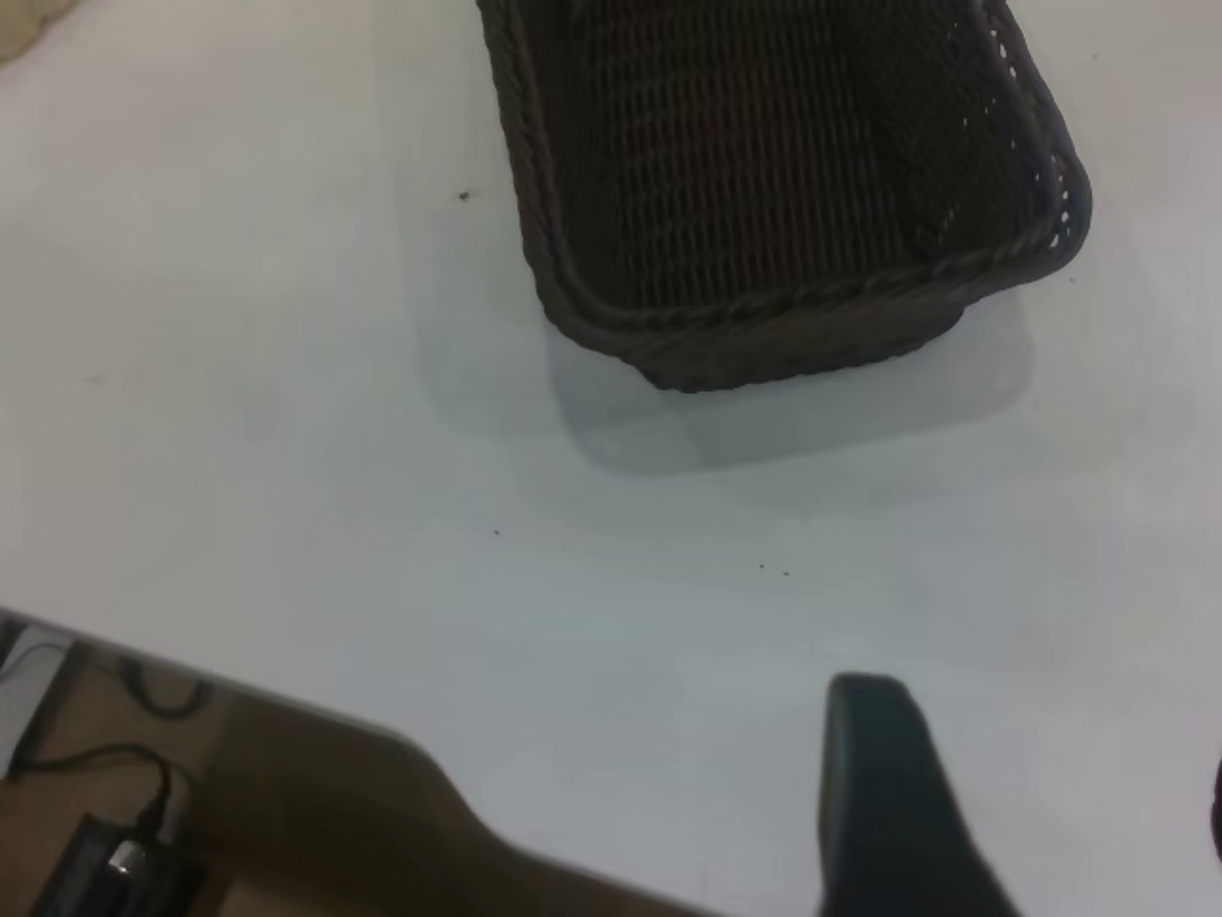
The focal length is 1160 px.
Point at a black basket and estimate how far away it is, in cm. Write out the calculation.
Position in the image: (802, 335)
Edges: (516, 196), (1091, 196)
Apparent span = 1091 - 516 = 575 px
True span ≈ 19.8 cm
Distance = focal length * true span / apparent span = 1160 * 19.8 / 575 = 39.9 cm
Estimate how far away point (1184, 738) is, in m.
0.417
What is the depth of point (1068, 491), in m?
0.462
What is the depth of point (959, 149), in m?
0.463
